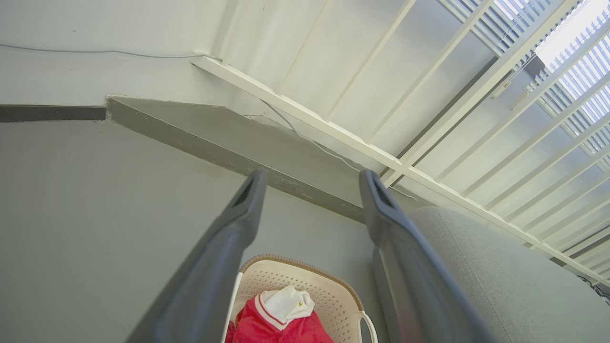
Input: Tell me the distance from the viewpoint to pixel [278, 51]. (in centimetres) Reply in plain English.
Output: The distance from the camera to pixel [278, 51] is 83.0 cm.
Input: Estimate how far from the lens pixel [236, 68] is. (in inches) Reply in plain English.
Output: From the viewpoint of this photo, pixel [236, 68] is 28.3 in away.
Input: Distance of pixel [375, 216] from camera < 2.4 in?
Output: No.
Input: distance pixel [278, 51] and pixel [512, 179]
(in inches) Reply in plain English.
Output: Taking depth into account, pixel [278, 51] and pixel [512, 179] are 45.1 in apart.
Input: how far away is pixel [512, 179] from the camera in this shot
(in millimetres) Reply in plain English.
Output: Pixel [512, 179] has a depth from the camera of 1013 mm.
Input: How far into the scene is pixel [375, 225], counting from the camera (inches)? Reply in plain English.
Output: From the viewpoint of this photo, pixel [375, 225] is 3.2 in away.
